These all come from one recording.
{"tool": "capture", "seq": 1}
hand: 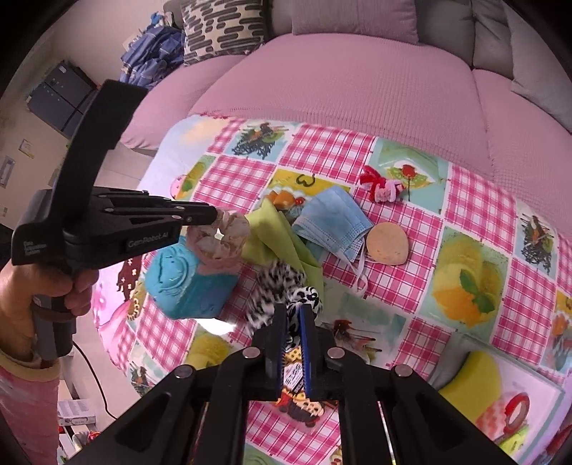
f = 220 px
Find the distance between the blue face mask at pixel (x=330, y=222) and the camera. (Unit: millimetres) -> Close to 244 mm.
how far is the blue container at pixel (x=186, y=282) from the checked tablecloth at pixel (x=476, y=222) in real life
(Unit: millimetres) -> Roughly 351 mm in a straight line.
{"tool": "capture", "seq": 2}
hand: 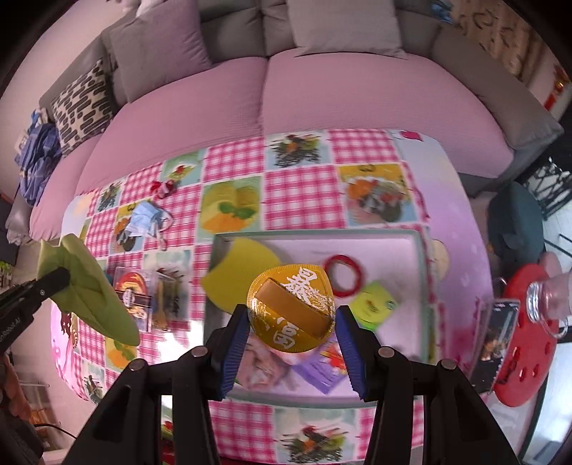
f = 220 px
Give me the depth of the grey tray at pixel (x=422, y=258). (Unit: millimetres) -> That's 253 mm.
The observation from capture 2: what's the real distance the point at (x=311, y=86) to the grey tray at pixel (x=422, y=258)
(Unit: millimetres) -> Just about 506 mm.
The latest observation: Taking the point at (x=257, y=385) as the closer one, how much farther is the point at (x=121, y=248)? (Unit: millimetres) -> The point at (x=121, y=248) is farther by 130 mm.
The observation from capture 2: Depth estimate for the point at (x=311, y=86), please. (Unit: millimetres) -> Estimated at 458 mm.
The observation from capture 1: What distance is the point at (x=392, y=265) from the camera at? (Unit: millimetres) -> 221 mm from the camera.
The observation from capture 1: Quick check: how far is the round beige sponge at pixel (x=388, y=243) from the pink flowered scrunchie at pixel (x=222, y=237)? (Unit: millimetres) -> Just about 172 mm.
